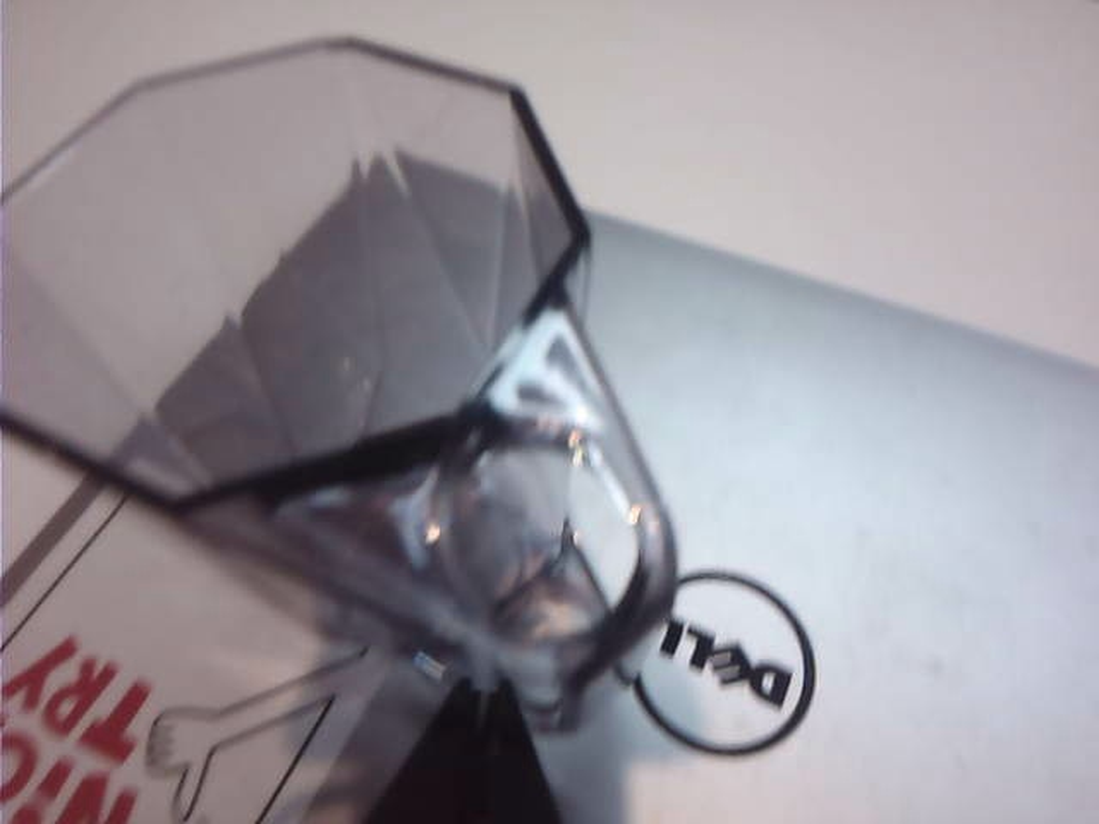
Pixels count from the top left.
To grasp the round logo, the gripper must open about 3.3 centimetres.
